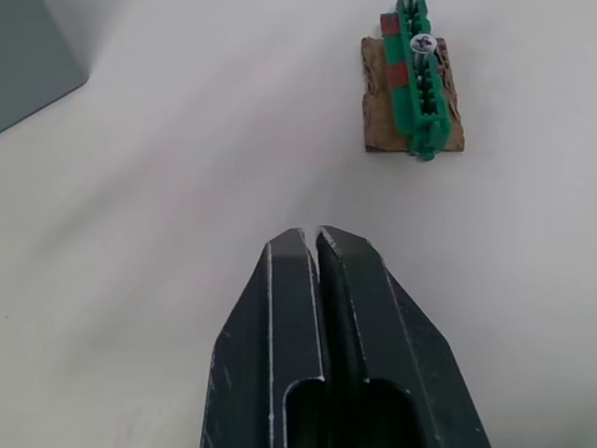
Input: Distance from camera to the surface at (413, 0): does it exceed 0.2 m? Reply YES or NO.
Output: NO
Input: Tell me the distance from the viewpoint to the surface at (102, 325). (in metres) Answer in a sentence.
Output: Relative to the camera, the surface at (102, 325) sits at a depth of 0.120 m.
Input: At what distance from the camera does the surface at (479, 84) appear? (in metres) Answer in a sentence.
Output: From where the picture was taken, the surface at (479, 84) is about 0.148 m away.
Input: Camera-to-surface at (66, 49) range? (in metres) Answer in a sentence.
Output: The depth of the surface at (66, 49) is 0.135 m.
